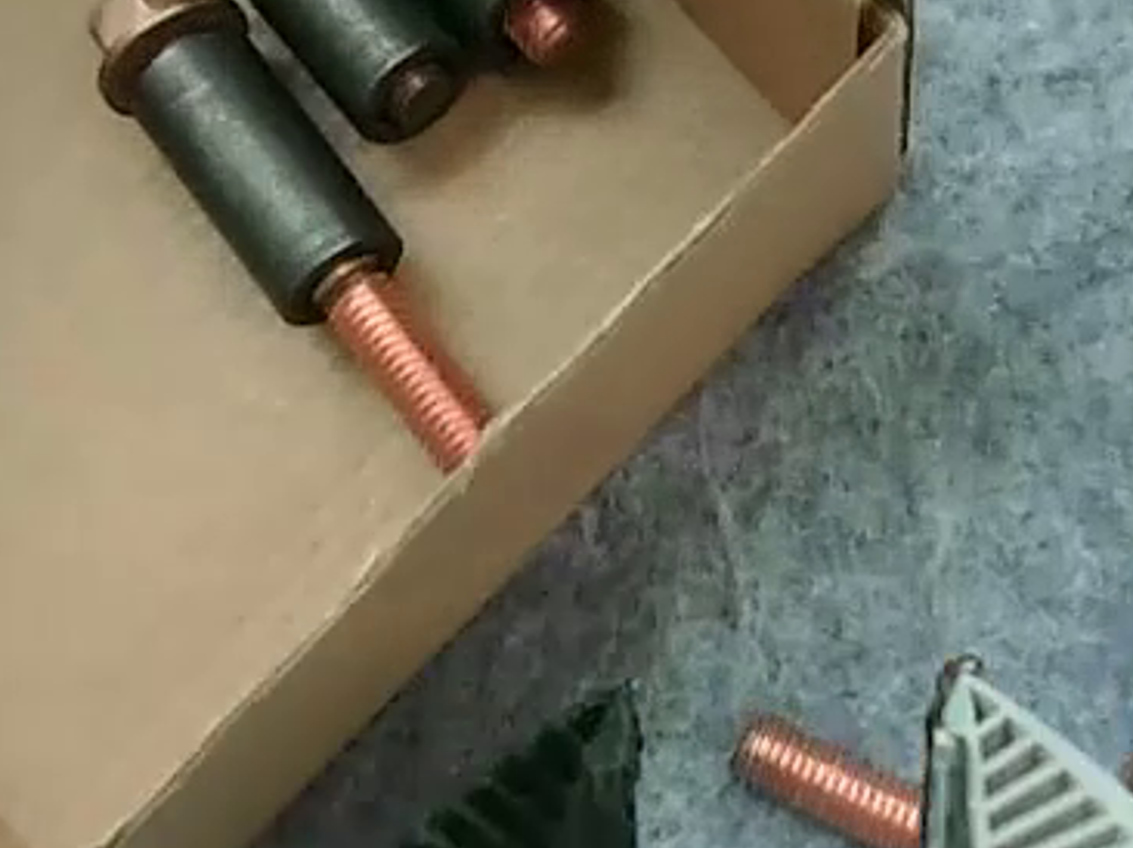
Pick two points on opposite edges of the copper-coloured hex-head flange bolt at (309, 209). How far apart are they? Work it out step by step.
Real size ~ 1.7 cm
Endpoints: (243, 264), (351, 176)
Size in the image = sqrt((351 - 243)**2 + (264 - 176)**2) = 139 px
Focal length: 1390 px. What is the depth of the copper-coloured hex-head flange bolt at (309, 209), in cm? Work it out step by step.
Depth = focal length * real size / size in the image = 1390 * 1.7 / 139 = 17.0 cm
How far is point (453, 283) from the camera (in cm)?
18.5
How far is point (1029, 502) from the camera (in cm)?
17.5
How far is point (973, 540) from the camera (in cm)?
17.5
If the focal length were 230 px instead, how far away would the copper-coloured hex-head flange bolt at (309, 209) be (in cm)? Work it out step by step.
Depth = focal length * real size / size in the image = 230 * 1.7 / 139 = 2.8 cm
